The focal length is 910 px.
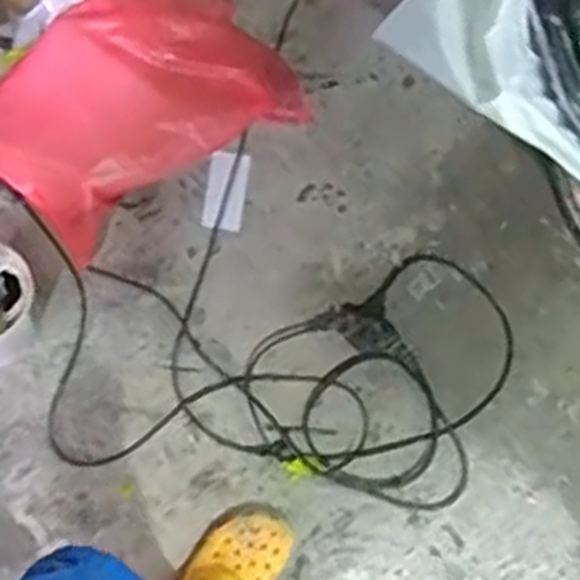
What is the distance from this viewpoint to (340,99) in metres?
1.624

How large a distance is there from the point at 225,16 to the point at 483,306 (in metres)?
0.685

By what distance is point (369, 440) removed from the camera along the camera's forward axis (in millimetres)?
1468

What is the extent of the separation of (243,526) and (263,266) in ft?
1.342

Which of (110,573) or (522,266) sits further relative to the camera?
(522,266)

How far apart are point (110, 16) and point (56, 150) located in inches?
9.72

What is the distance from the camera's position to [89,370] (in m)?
1.486

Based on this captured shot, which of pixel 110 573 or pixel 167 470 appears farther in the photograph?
pixel 167 470

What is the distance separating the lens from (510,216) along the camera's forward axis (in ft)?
5.124

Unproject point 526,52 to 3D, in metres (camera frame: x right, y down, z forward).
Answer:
(0.283, -0.284, 1.073)

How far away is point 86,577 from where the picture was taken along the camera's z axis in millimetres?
792

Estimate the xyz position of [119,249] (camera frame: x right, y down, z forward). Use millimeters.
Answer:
(-285, -69, 1524)

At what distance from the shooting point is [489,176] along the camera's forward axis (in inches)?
61.62

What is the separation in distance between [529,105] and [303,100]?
65.4cm

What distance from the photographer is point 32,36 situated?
1626 mm

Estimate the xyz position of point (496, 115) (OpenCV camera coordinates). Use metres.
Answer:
(0.230, -0.196, 1.011)

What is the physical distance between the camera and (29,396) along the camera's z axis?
4.809 ft

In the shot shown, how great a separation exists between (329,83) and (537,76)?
24.48 inches

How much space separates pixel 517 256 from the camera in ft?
5.095

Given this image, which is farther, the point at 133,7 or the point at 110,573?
the point at 133,7

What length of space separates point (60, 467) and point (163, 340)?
24.6 cm
